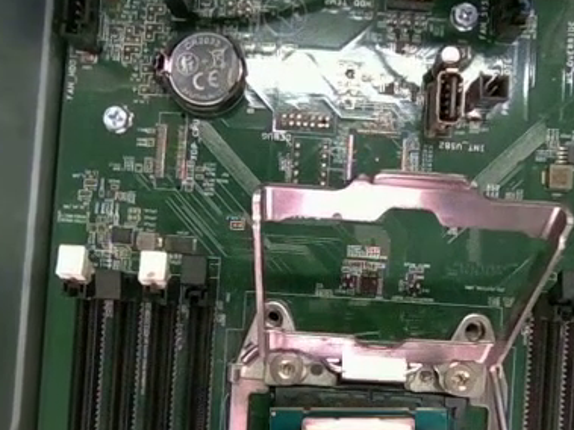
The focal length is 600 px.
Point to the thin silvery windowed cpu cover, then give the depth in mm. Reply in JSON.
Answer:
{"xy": [333, 193], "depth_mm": 112}

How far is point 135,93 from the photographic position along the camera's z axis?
171 millimetres

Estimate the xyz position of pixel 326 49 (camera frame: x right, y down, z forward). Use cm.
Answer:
(1.1, -4.6, 17.0)

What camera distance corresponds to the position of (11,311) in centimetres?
15.6

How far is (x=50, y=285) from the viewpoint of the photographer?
16.6 cm

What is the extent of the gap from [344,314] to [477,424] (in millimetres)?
47

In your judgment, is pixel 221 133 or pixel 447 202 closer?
pixel 447 202

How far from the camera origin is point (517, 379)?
160 millimetres

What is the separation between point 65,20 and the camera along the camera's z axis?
164 millimetres

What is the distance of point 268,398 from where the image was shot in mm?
161

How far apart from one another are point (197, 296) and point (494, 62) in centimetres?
10.4

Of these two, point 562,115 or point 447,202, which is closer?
point 447,202

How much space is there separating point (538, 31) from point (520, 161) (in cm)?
3.8

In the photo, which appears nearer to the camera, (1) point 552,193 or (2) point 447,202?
(2) point 447,202

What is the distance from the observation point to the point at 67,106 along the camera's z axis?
17.1cm

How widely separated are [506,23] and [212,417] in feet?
0.434

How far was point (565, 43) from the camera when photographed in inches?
6.62

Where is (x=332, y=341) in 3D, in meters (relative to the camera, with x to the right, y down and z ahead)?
(0.012, 0.034, 0.158)
